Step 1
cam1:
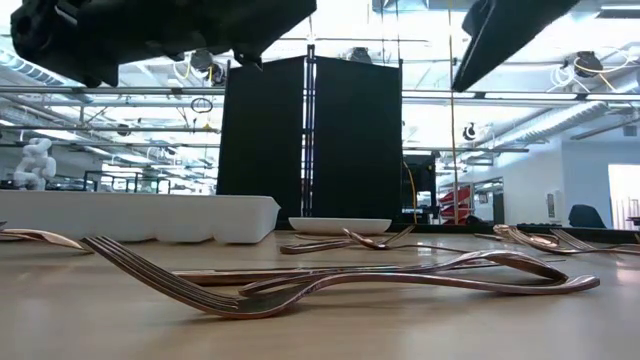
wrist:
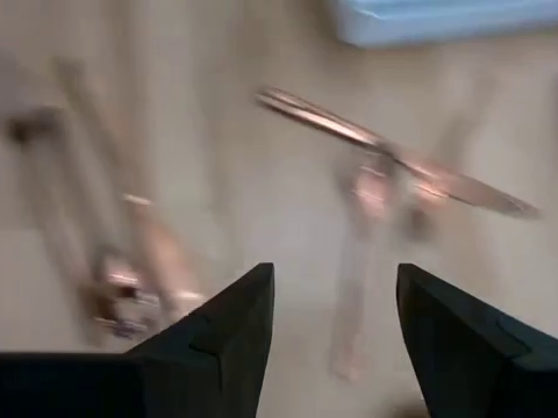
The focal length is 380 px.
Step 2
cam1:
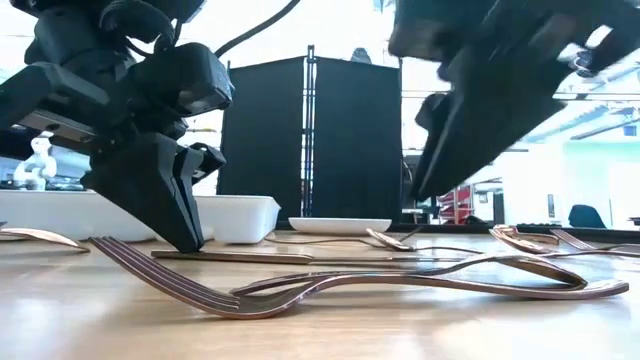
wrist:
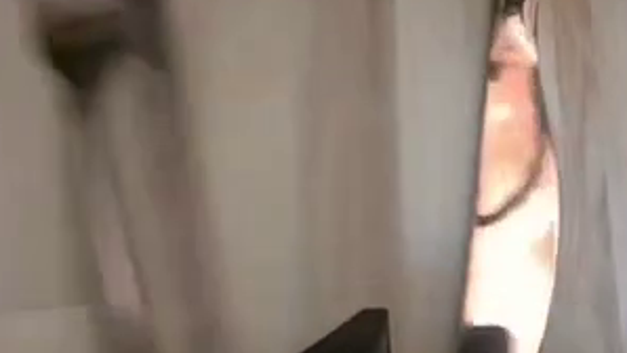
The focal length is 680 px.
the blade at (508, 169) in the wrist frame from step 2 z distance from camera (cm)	15.0
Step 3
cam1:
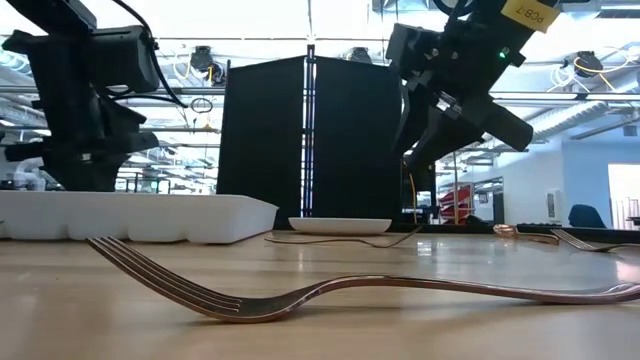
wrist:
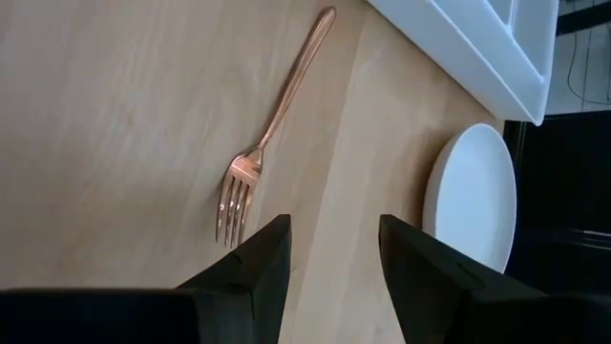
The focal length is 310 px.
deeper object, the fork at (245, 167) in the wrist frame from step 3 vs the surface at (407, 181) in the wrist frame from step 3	surface at (407, 181) in the wrist frame from step 3
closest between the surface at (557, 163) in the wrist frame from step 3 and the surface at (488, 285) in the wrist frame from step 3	surface at (488, 285) in the wrist frame from step 3
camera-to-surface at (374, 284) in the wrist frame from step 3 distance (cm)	26.2
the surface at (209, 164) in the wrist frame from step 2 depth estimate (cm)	16.4
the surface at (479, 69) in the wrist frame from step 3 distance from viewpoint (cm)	29.6
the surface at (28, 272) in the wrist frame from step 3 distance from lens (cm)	12.5
